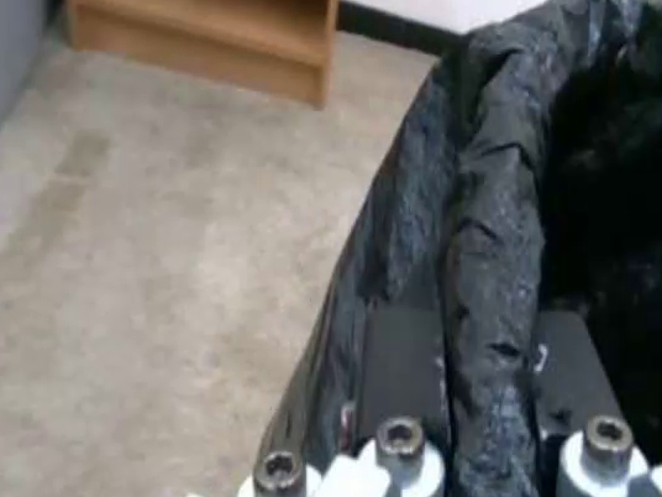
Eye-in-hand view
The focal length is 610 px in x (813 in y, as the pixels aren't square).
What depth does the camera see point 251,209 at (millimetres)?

Roughly 793 millimeters.

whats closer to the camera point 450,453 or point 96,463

Point 450,453.

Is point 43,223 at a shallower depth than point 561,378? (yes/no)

No.

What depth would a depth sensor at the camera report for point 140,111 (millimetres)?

Roughly 906 millimeters.

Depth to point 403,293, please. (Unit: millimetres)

Roughly 126 millimeters.

